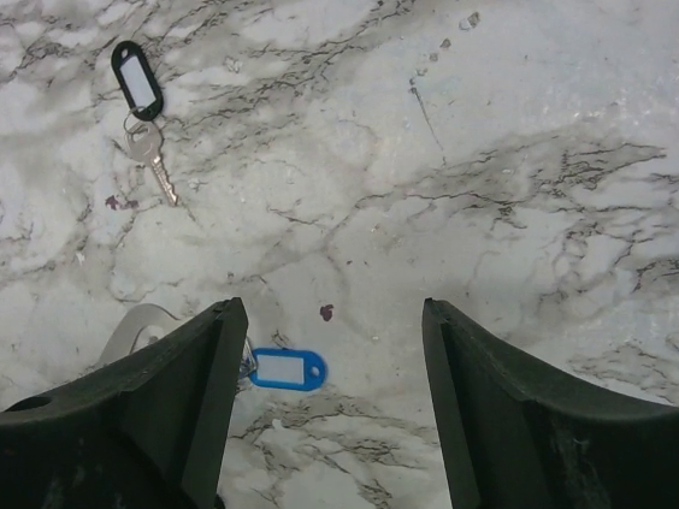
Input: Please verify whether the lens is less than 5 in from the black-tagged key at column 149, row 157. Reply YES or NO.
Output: NO.
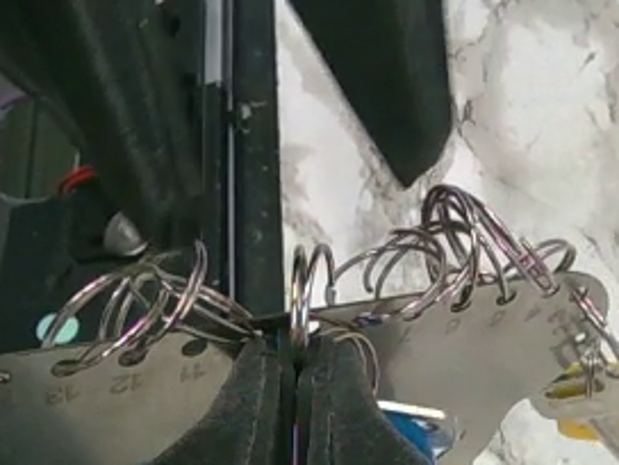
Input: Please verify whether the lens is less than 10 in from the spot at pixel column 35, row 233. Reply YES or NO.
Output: NO.
